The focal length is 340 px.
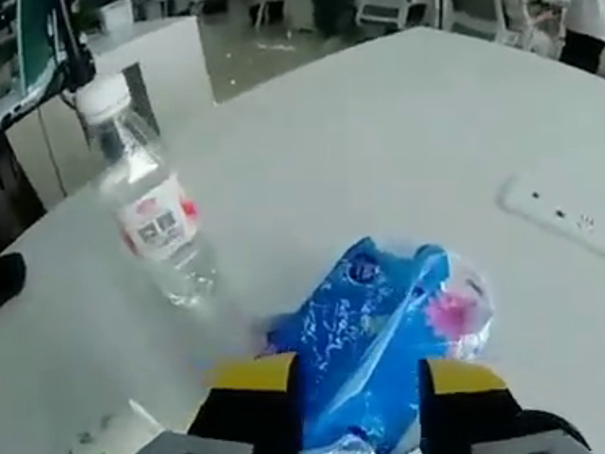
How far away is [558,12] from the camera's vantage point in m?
1.46

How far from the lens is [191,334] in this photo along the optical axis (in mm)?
242

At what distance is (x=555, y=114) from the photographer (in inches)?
15.60

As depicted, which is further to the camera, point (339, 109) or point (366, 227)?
point (339, 109)

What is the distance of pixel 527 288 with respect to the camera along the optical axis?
0.22 metres

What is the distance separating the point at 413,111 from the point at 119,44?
174.3cm

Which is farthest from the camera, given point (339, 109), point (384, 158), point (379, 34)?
point (379, 34)

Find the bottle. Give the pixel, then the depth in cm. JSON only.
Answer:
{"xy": [143, 209], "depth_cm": 18.9}

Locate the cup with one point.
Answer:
[103,451]

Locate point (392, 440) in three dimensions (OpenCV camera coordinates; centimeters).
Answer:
(4.0, 10.7, 14.4)

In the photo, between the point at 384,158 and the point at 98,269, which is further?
the point at 384,158

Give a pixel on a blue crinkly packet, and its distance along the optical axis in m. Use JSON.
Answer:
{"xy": [378, 323], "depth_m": 0.159}

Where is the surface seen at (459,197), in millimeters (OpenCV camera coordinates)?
(149, -27, 303)

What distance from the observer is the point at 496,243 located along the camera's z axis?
0.26 meters

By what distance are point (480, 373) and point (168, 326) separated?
0.23 meters

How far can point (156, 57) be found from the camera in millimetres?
1553

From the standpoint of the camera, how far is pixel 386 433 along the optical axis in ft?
0.47

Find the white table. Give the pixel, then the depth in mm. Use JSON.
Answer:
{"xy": [487, 137], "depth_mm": 370}

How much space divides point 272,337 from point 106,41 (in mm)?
2337

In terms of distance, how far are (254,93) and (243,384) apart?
53.6 centimetres

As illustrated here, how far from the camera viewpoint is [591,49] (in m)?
1.40
